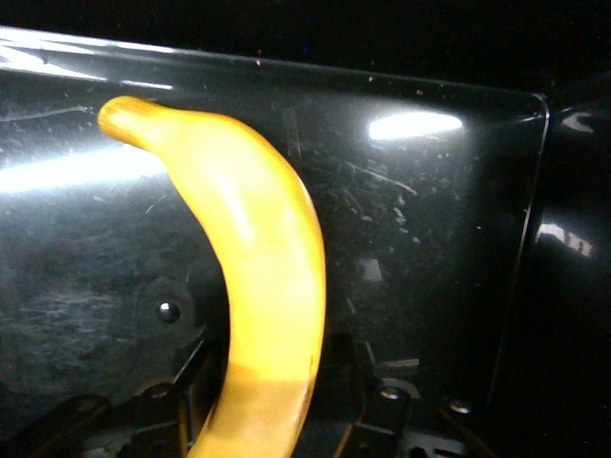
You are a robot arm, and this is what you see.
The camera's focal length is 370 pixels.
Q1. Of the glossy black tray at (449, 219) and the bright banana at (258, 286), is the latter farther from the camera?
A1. nope

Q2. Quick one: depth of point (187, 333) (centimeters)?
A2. I'd estimate 16.2 centimeters.

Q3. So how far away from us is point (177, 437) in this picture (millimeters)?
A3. Around 89 millimeters.

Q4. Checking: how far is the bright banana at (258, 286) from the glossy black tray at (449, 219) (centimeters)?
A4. About 8.9 centimeters, straight-line.

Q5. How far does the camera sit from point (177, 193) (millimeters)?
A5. That's 152 millimeters.

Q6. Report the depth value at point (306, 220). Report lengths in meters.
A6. That's 0.116 meters.

